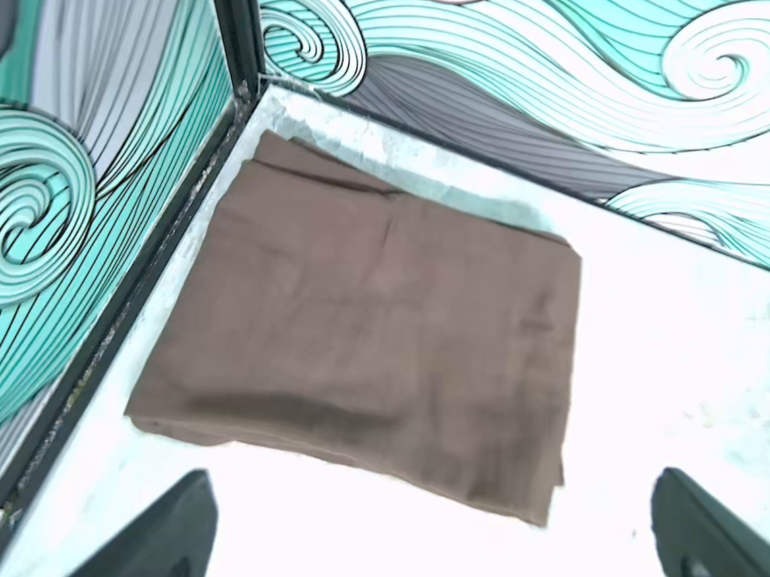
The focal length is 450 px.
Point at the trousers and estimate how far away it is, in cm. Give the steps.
Position in the image: (369, 316)
Opposite edges: (189, 276), (568, 414)
Size in the image = √((568 - 189)² + (414 - 276)²) = 403 px
Physical size ≈ 33.2 cm
Distance = focal length · physical size / size in the image = 450 · 33.2 / 403 = 37.1 cm
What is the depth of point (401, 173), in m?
0.492
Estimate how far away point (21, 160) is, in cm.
28.5
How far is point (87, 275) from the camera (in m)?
0.386
